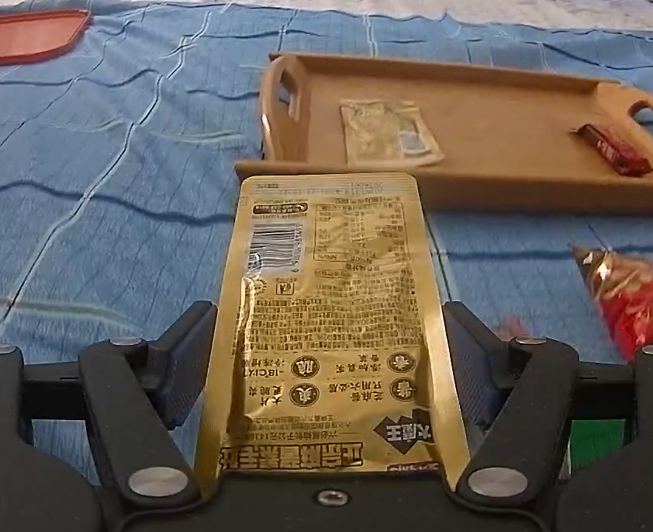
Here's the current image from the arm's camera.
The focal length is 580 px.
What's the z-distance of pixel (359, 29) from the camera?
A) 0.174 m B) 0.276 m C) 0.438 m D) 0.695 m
D) 0.695 m
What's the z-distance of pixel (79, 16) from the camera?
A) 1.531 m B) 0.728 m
B) 0.728 m
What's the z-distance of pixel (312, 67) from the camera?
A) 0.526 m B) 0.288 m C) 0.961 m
A) 0.526 m
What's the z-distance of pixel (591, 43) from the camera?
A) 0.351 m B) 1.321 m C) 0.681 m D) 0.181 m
C) 0.681 m
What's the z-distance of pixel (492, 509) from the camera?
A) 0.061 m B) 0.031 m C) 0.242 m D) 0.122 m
A) 0.061 m
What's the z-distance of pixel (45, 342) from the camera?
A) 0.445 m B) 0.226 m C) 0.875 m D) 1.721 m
B) 0.226 m
